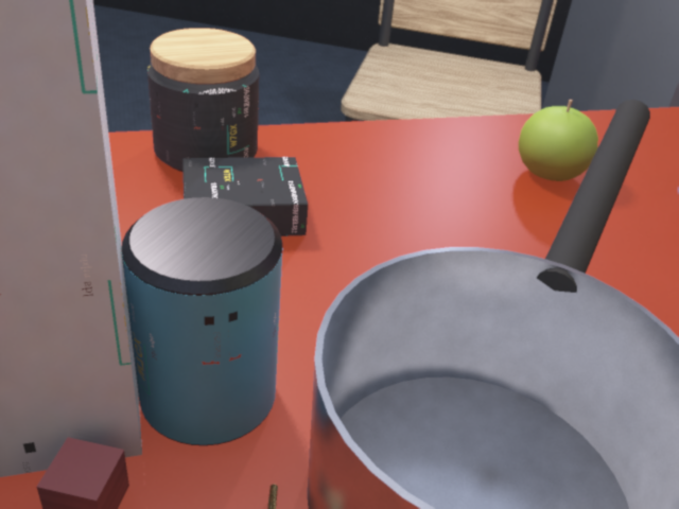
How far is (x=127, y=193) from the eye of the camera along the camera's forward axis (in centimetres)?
55.4

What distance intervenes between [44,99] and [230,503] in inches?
8.17

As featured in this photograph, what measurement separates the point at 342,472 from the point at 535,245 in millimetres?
321

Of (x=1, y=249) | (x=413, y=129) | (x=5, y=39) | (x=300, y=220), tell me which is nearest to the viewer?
(x=5, y=39)

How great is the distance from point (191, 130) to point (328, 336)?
289 millimetres

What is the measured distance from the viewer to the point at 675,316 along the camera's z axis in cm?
49.2

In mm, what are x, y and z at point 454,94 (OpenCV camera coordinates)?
(266, -368, 1655)

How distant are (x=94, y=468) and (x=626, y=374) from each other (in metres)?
0.26

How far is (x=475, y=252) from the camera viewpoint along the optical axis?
0.37 m

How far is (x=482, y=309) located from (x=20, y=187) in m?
0.24

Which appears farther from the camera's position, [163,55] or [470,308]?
[163,55]

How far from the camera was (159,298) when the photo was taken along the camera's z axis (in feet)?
1.02

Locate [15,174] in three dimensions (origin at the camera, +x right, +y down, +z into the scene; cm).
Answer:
(-11.5, -2.9, 25.6)

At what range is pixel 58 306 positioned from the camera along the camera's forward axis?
0.29 m

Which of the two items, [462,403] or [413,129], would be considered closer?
[462,403]

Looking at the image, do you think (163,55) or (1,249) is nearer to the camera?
(1,249)

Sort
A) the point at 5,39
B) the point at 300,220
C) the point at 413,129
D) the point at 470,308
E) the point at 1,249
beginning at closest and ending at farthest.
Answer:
the point at 5,39
the point at 1,249
the point at 470,308
the point at 300,220
the point at 413,129

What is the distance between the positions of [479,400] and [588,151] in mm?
279

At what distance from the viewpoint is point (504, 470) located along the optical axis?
0.37 m

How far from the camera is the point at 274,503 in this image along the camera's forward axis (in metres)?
0.34

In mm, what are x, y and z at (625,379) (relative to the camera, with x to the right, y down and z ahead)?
(143, 62, 359)

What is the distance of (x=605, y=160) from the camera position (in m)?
0.42

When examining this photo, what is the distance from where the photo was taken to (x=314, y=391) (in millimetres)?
300
